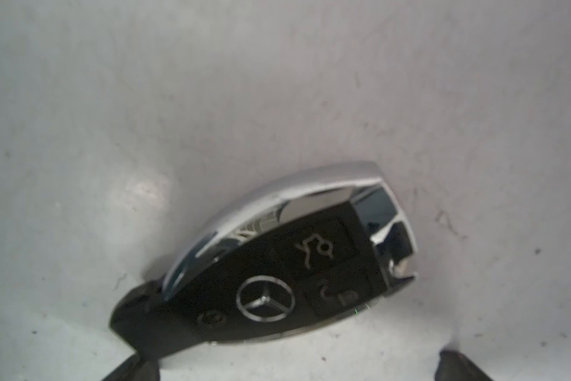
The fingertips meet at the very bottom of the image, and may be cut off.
Operator: How far left or right, up or down, and forward or back must the fingertips move to reach the car key at [275, 275]? Roughly is fine. Write numbers in words.
Robot: left one centimetre; up four centimetres; back one centimetre
